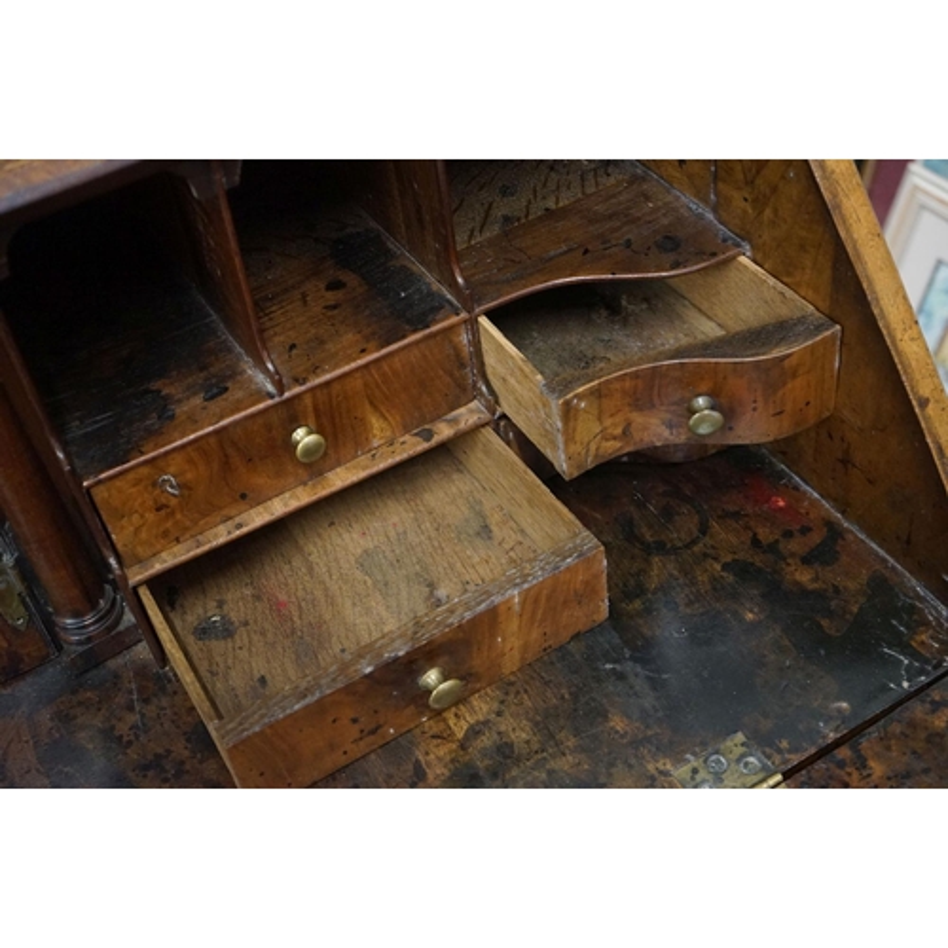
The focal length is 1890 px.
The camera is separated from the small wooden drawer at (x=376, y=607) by 0.887 metres.
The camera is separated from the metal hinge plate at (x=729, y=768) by 0.827 metres.
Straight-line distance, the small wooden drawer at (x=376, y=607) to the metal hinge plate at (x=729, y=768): 0.181 metres.
